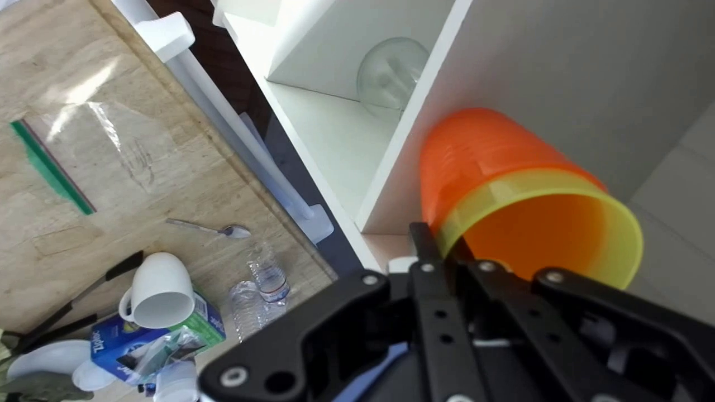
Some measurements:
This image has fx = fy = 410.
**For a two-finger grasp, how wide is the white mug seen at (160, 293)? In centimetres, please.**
about 11.1 cm

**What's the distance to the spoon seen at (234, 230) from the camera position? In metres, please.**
about 0.777 m

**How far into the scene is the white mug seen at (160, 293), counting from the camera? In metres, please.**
about 0.689 m

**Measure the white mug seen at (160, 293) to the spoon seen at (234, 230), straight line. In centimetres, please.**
about 16.6 cm

